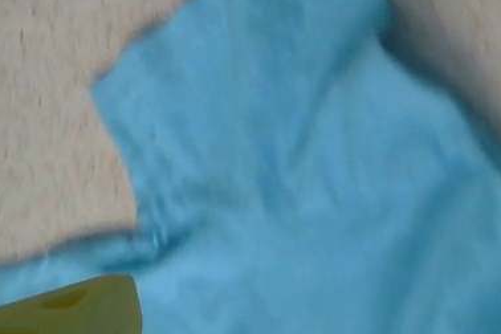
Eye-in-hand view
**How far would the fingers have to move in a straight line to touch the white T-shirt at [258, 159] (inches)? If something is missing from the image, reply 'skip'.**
skip

